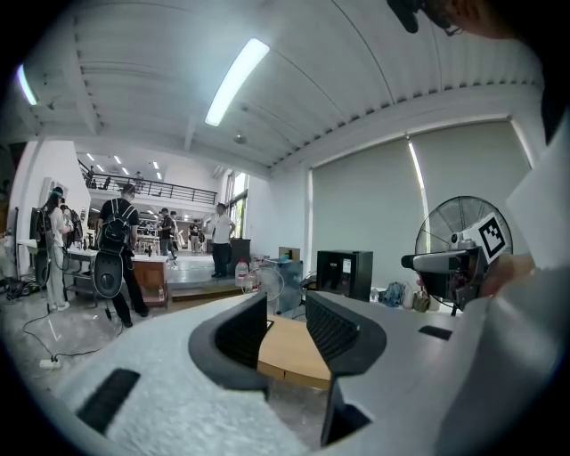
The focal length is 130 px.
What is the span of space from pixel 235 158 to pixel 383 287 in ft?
11.64

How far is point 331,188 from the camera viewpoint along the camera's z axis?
2277 millimetres

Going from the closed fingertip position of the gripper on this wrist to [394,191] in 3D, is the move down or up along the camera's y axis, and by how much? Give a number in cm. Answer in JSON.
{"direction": "up", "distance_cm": 52.4}

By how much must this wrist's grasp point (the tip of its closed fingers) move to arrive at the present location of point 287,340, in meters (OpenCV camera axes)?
(0.014, 0.745, 0.662)

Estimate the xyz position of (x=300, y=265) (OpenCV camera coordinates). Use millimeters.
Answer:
(283, 679, 2250)

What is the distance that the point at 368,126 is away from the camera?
1494 millimetres

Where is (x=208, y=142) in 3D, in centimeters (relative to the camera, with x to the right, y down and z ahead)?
(-146.1, -164.5, 216.2)

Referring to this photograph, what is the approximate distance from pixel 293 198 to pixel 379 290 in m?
2.17

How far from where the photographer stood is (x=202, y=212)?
5640mm

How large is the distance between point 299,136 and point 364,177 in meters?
1.33

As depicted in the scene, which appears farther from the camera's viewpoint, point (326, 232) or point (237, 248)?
point (237, 248)

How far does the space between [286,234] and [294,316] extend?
1525 mm

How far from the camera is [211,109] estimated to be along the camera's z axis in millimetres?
1123

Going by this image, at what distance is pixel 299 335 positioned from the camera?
0.83m

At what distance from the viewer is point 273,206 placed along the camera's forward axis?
319.0 cm

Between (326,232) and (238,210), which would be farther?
(238,210)

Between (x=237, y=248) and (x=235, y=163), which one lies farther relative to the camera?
(x=237, y=248)

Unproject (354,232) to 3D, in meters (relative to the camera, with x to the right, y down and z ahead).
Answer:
(1.063, 0.084, 1.911)

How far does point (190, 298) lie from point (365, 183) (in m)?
3.33

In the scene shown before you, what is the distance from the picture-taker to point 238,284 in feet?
8.29

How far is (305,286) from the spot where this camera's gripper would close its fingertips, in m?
1.87

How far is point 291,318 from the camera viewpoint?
1785 mm

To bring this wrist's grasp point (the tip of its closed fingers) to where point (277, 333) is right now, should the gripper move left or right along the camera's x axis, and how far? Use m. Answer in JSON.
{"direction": "left", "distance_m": 0.058}

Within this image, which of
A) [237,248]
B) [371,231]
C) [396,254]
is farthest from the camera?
[237,248]

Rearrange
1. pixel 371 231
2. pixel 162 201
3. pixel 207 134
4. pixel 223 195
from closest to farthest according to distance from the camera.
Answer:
1. pixel 371 231
2. pixel 207 134
3. pixel 162 201
4. pixel 223 195

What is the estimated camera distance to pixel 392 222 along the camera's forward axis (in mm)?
1507

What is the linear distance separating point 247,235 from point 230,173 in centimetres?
412.3
